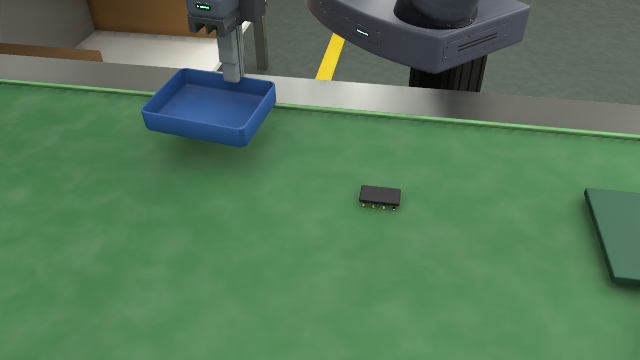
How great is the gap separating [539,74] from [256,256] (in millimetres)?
2491

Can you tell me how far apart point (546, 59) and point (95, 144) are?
262.9 cm

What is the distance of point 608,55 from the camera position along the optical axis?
2.84 meters

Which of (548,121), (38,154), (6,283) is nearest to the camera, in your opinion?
(6,283)

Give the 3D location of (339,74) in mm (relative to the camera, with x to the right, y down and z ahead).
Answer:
(99, -535, 2696)

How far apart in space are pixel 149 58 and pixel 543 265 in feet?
5.89

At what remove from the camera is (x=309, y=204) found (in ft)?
2.08

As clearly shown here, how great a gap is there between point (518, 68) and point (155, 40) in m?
1.78

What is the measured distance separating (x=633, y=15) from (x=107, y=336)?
3.67 meters

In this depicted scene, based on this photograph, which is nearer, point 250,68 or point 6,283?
point 6,283

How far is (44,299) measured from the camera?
1.726ft

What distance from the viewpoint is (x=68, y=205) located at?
63.5 centimetres

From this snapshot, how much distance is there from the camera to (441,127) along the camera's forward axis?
0.76 metres

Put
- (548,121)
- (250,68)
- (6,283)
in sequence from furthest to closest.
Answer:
(250,68), (548,121), (6,283)

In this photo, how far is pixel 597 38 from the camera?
9.855ft

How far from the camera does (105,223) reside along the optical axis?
61.0cm

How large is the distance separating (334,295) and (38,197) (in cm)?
38.8

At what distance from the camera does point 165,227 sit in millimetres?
604

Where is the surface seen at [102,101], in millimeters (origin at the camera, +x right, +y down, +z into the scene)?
(-337, -122, 824)

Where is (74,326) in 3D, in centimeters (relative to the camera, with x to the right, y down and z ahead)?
(-23.2, 13.8, 50.1)

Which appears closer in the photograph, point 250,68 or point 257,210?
point 257,210

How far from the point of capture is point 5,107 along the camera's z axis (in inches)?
31.98

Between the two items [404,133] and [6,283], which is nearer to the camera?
[6,283]
